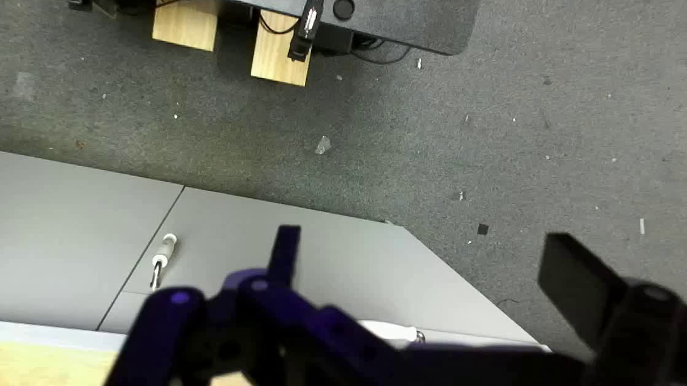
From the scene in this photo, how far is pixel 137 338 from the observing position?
9.7 centimetres

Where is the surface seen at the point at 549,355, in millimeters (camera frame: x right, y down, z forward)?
(44, 35, 97)

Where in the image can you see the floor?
(386,173)

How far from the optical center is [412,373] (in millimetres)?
79

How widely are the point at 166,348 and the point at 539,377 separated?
0.250 ft

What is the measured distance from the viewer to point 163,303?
0.354 ft

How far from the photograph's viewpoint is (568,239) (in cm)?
15.3

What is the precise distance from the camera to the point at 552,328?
1369 mm

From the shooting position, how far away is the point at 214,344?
10.9 centimetres

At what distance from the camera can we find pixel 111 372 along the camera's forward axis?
3.43 inches

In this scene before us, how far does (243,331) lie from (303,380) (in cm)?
2.2

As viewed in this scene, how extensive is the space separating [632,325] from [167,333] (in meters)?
0.100

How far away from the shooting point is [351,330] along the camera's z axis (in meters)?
0.094

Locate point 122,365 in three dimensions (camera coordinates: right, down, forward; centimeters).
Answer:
(-4.4, 3.5, 8.8)

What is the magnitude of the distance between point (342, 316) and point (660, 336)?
2.56 inches
